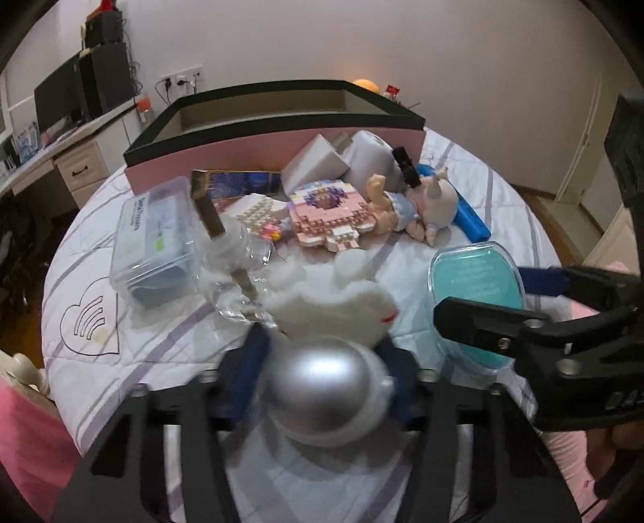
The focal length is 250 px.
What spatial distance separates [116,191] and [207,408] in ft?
0.910

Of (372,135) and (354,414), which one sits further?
(372,135)

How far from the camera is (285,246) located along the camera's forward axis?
0.159 m

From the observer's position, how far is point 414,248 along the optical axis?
0.163 meters

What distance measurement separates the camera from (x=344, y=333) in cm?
9.3

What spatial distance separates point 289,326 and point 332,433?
0.143 ft

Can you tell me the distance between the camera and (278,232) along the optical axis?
5.91 inches

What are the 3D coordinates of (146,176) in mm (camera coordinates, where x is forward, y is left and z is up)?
(167, 146, 76)

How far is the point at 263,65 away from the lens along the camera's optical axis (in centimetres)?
94.4

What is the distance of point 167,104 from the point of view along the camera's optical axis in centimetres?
97.1

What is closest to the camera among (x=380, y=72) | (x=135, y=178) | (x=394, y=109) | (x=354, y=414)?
(x=354, y=414)

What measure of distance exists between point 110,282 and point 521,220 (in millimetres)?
357

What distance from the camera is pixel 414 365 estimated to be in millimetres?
81

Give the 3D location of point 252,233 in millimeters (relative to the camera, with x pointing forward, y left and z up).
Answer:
(147, 39, 19)

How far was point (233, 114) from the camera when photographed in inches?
13.08

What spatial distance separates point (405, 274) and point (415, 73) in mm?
1512

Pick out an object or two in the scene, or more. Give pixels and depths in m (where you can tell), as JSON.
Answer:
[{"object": "silver helmet", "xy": [322, 386], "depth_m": 0.075}, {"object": "clear lidded box", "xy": [153, 241]}, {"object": "clear jar", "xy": [238, 278]}]
